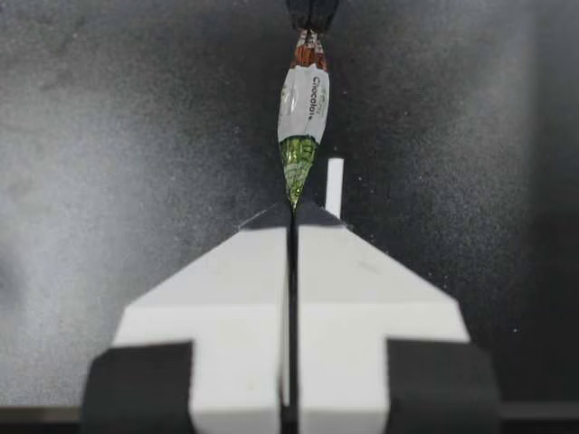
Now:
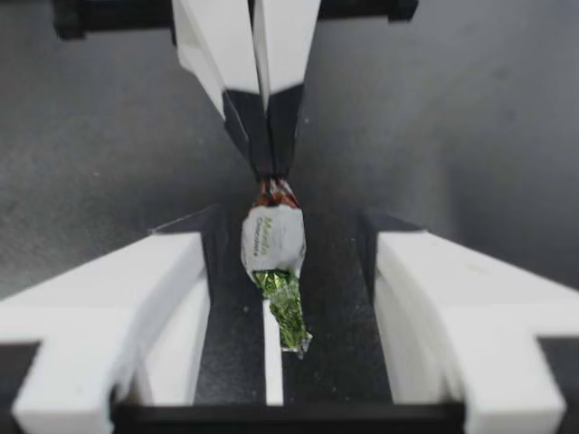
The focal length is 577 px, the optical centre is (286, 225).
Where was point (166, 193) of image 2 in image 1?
[240, 30]
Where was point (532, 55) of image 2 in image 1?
out of view
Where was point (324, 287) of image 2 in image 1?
[390, 153]
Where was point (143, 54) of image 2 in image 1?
out of view
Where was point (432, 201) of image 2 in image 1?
[515, 79]
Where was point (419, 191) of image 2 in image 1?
[503, 66]
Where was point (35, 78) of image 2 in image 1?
out of view
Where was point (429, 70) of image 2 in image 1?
out of view
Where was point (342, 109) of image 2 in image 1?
out of view
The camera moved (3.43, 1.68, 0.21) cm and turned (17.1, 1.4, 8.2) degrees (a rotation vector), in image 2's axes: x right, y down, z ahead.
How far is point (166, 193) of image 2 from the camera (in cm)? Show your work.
In image 1: (240, 30)
Lens distortion: small
Without the rotation = (240, 30) rotated by (-17.1, -1.4, -8.2) degrees = (214, 217)
Parallax in x = 214 - 166 = 48 px
Pixels from centre = 214 - 286 = -72 px
Depth = (focal length * move right - pixels from centre * move ahead) / parallax = (577 * 3.43 - (-72) * 0.21) / 48 = (1979.11 - (-15.12)) / 48 = 1994.23 / 48 = 41.5 cm
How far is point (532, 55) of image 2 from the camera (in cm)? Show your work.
In image 1: out of view, so can't triangulate
Estimated depth: about 47.7 cm
